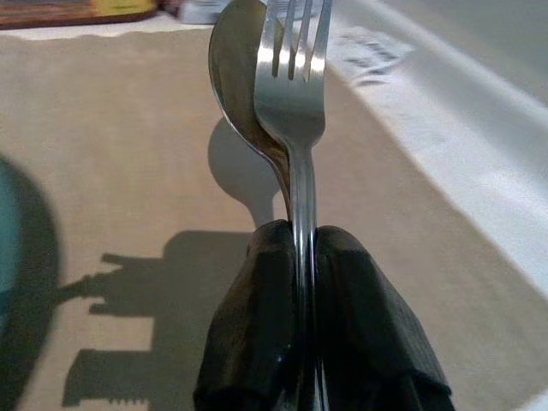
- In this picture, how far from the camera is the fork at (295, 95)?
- 12.3 cm
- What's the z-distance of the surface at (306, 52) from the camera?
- 12.8 cm
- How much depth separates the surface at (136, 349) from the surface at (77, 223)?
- 3.4 cm
